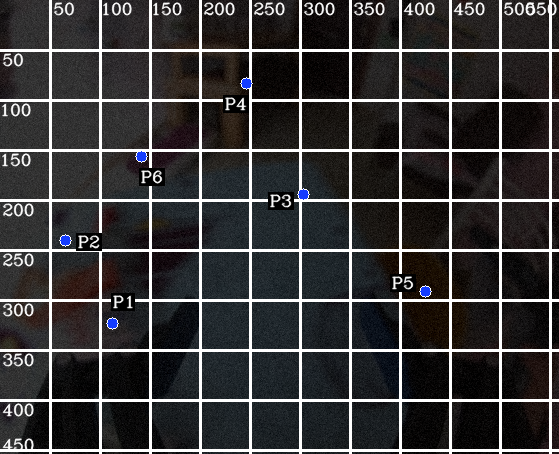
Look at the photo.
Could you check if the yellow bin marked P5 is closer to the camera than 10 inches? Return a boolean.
false
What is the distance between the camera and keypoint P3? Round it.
12 inches
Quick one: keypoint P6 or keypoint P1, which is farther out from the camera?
keypoint P6
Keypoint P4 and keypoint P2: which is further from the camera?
keypoint P4
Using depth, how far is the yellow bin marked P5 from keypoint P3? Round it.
14 inches
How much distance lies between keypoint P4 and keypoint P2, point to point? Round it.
57 inches
